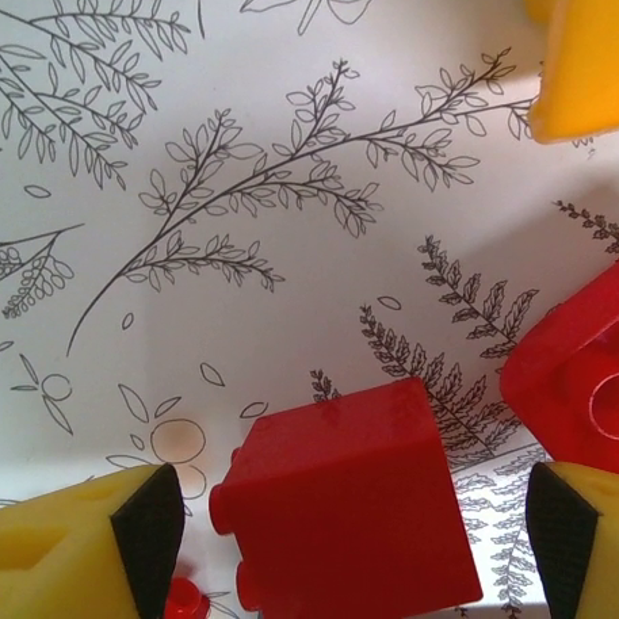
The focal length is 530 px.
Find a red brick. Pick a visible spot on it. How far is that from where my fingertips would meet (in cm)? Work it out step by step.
Where the fingertips would meet: pixel (353, 487), depth ≈ 9.4 cm
Red brick: pixel (339, 484), depth ≈ 8.8 cm
Ahead = object depth - fingertip depth = 8.8 - 9.4 = -0.6 cm
Right of the fingertips ≈ -0.2 cm
Down from the fingertips ≈ -0.3 cm
Straight-line distance = √(ahead² + right² + down²) = √((-0.6)² + (-0.2)² + (-0.3)²) = 0.7 cm
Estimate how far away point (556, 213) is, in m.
0.110
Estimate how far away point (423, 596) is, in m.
0.091
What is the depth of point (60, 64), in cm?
10.9
